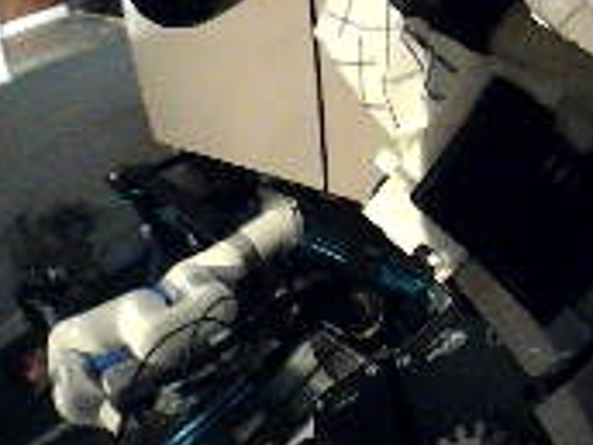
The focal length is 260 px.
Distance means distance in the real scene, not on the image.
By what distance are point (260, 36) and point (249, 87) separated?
10.1cm

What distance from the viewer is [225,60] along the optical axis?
1.490ft

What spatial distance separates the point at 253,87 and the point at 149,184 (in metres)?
0.747

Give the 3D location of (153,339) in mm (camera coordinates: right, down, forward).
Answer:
(-215, 180, 346)

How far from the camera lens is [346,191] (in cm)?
41.7

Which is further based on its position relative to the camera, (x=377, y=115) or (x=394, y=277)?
(x=394, y=277)

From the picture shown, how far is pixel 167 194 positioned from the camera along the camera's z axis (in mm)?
889

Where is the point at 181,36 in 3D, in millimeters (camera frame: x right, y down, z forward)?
(-288, -455, 513)

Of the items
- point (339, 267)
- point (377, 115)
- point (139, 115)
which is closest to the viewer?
point (377, 115)

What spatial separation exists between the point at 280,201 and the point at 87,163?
1910 millimetres

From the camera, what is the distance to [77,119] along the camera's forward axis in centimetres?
139.5

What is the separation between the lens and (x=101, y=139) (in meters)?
1.627

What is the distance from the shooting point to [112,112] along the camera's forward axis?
1.577 m

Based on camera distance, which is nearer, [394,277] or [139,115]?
[394,277]

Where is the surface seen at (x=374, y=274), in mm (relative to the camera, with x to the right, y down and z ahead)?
(164, 111, 538)

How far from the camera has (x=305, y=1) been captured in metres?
0.288

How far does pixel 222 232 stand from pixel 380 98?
0.544m

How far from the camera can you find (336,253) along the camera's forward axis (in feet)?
1.921

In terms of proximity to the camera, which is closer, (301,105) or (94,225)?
(301,105)

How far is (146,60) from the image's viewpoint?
2.301 feet

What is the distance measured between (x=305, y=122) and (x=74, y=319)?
1.742 feet

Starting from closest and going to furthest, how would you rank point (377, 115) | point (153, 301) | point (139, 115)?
1. point (377, 115)
2. point (153, 301)
3. point (139, 115)

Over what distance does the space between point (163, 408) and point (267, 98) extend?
51.2 cm
